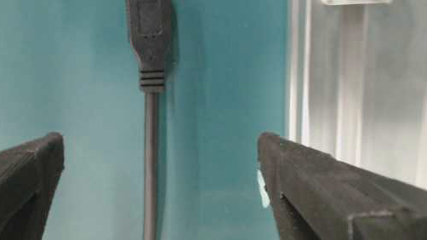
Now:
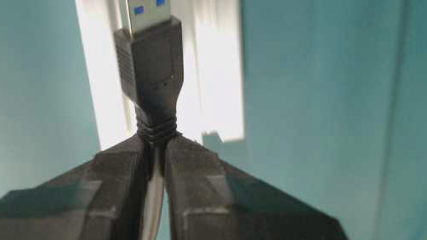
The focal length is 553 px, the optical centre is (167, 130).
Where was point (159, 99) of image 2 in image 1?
moved
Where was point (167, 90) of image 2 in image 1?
moved
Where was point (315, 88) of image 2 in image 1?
out of view
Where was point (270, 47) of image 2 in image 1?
out of view
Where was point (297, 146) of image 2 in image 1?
out of view
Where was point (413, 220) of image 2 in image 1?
out of view
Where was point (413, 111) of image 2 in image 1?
out of view
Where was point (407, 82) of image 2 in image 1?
out of view
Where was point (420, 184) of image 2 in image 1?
out of view
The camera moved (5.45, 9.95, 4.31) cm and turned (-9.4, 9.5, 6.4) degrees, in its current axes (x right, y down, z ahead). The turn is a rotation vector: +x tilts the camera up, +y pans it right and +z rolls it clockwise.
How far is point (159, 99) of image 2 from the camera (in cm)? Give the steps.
Match in image 1: it moved, so can't triangulate
Estimated depth ~ 15.0 cm
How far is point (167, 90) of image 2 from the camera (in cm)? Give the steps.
Match in image 1: it moved, so can't triangulate
Estimated depth ~ 15.0 cm
